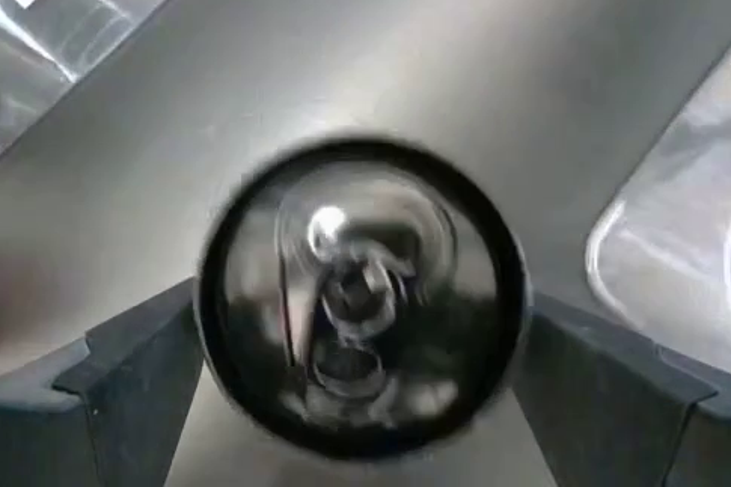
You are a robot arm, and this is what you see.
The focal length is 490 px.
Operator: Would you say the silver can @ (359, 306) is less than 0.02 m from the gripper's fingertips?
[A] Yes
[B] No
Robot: [B]
